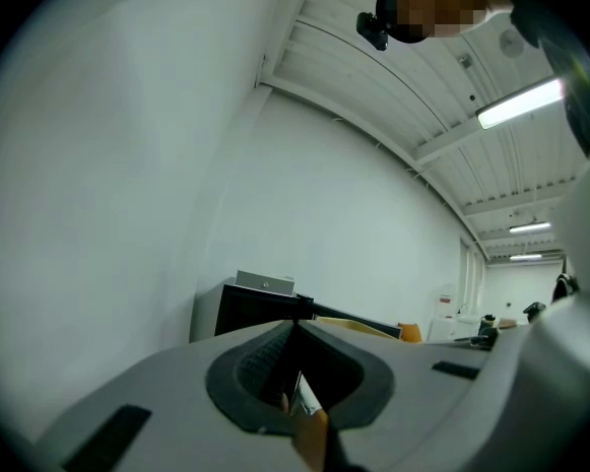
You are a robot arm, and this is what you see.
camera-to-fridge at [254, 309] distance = 590mm
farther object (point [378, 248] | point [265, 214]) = point [378, 248]
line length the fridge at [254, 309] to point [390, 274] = 1359mm
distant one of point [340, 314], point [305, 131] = point [305, 131]
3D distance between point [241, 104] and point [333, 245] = 1392mm
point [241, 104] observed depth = 1004mm
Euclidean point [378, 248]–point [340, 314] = 1083mm
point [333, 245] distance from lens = 1176mm
